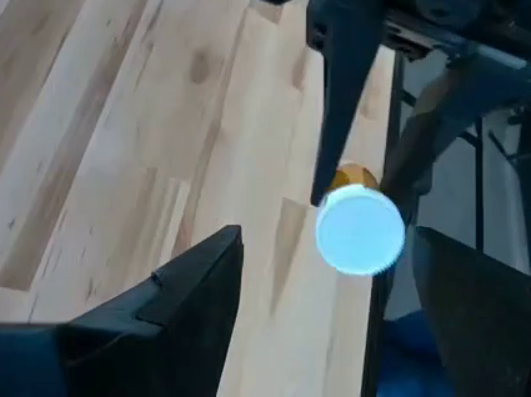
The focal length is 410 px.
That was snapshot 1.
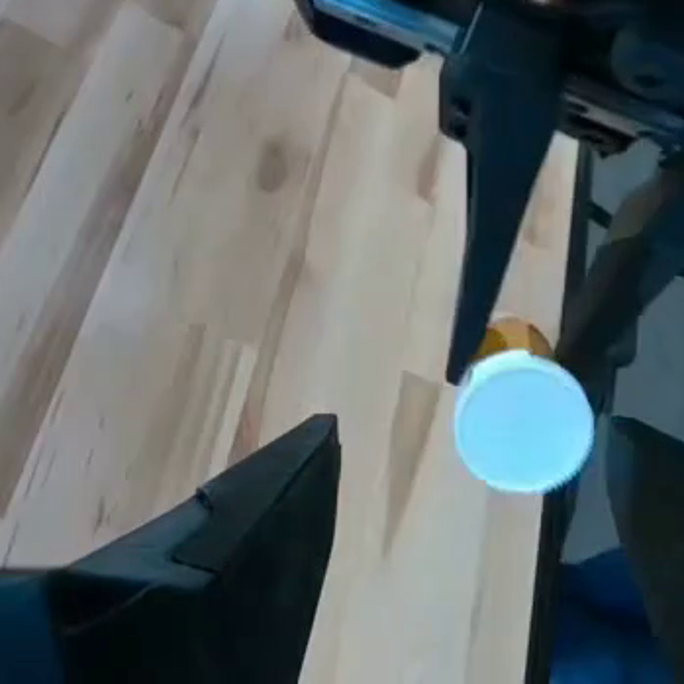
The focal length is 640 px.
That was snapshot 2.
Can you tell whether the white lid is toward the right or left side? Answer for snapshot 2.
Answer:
right
